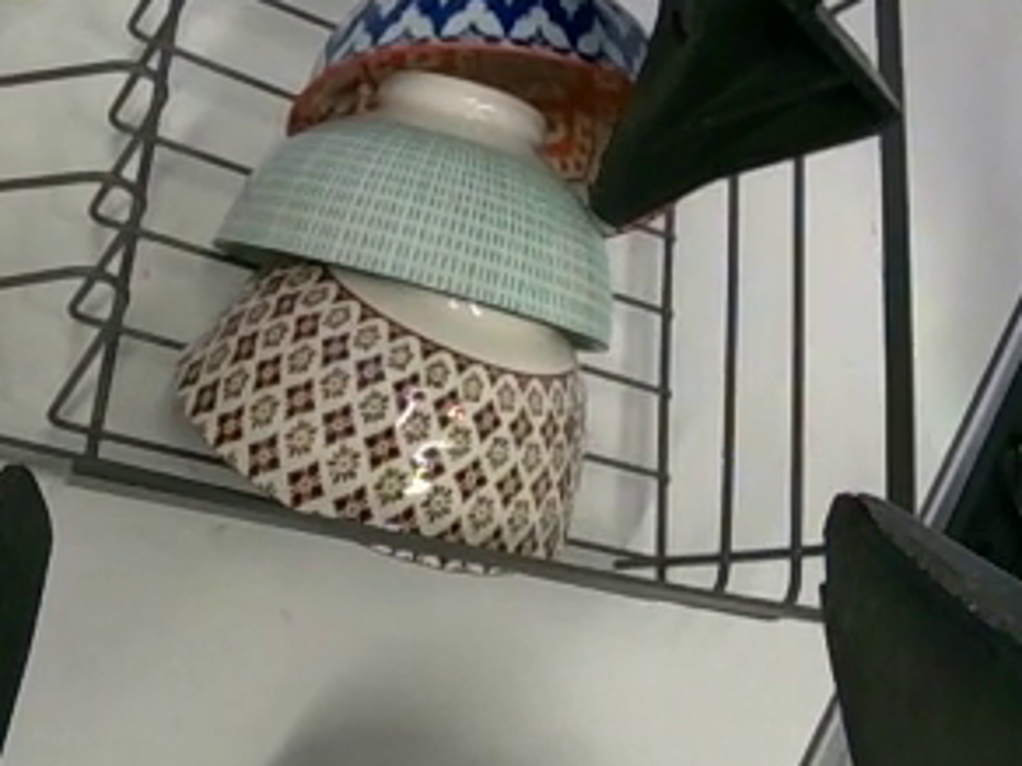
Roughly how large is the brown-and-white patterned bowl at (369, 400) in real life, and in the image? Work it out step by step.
True span ≈ 10.5 cm
Edge pixels: (180, 360), (584, 448)
Apparent span = √((584 − 180)² + (448 − 360)²) = 413 px
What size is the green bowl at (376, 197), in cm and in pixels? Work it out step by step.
True span ≈ 9.2 cm
Edge pixels: (260, 171), (608, 265)
Apparent span = √((608 − 260)² + (265 − 171)²) = 360 px
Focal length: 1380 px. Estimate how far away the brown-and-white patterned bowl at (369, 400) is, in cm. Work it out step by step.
Distance = focal length × true span / apparent span = 1380 × 10.5 / 413 = 35.1 cm
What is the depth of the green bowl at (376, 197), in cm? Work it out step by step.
Distance = focal length × true span / apparent span = 1380 × 9.2 / 360 = 35.3 cm
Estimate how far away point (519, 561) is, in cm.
34.5
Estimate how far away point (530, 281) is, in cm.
33.6
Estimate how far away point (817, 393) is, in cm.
54.9
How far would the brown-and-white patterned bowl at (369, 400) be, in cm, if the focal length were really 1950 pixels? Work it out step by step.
Distance = focal length × true span / apparent span = 1950 × 10.5 / 413 = 49.6 cm
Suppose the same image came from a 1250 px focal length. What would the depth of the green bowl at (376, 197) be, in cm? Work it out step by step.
Distance = focal length × true span / apparent span = 1250 × 9.2 / 360 = 31.9 cm
